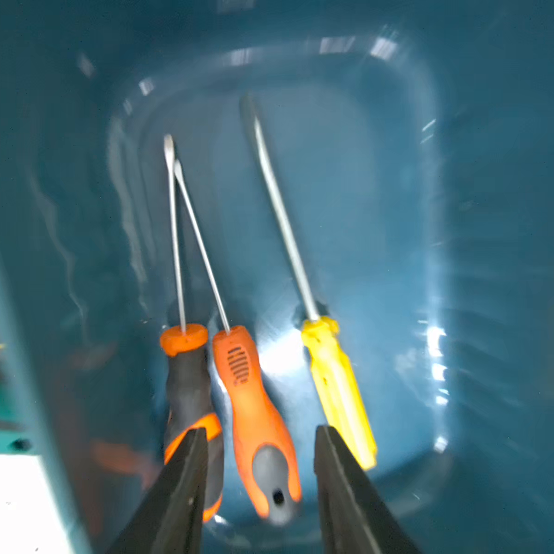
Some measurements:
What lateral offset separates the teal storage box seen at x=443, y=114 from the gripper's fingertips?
I'd say 3.0 inches to the right.
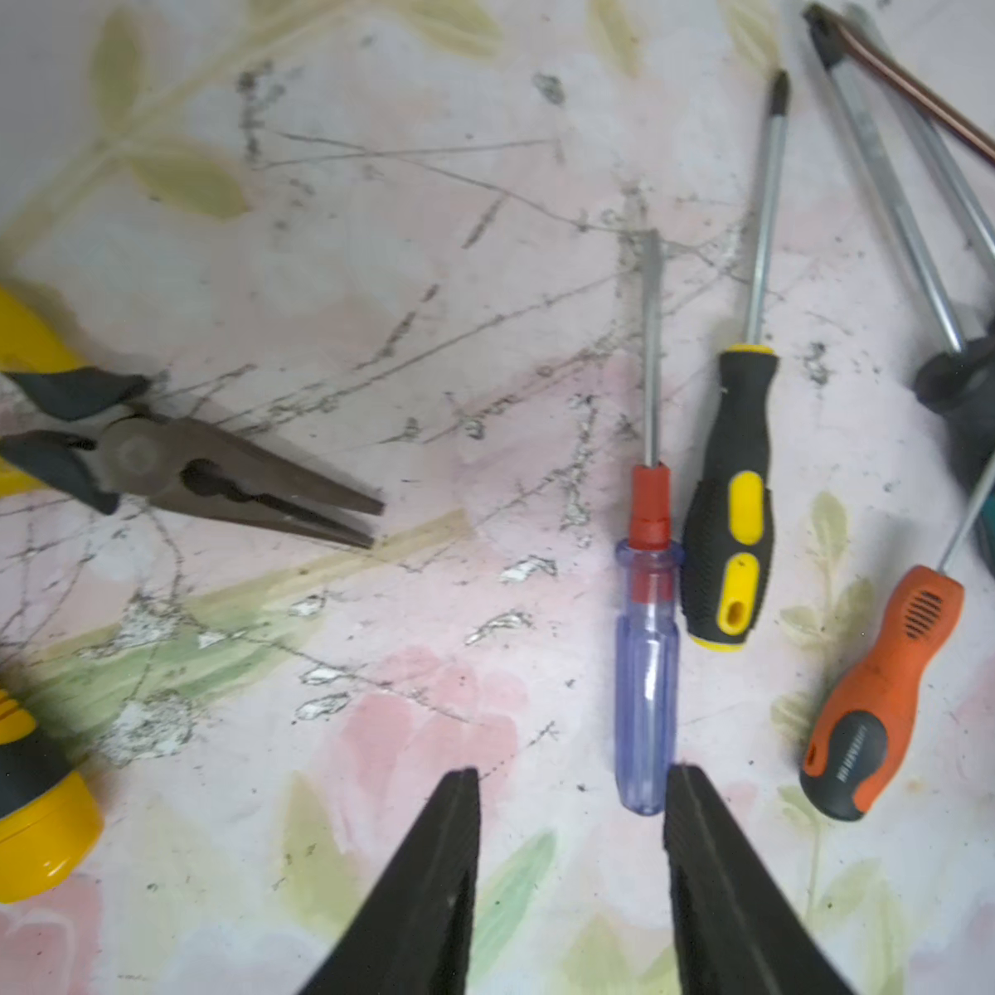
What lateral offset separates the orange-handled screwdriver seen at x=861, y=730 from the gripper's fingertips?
I'd say 3.6 inches to the right.
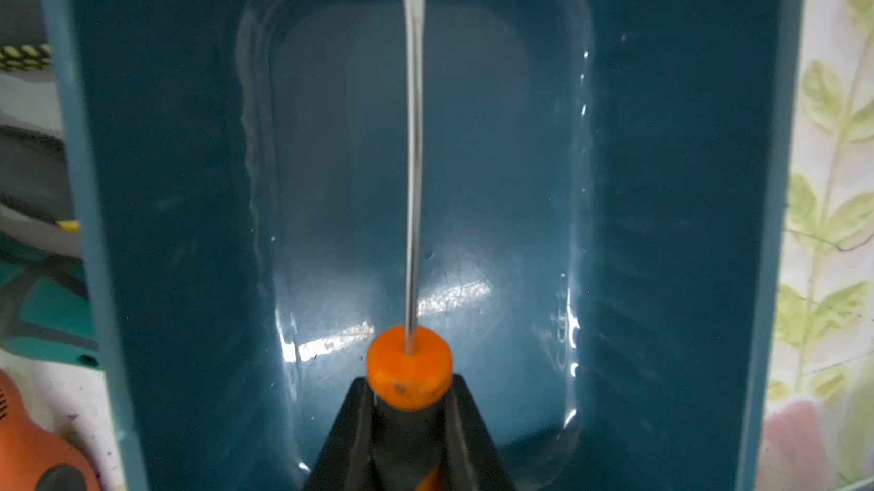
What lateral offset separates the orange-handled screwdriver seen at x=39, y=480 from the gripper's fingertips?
I'd say 5.6 inches to the left.
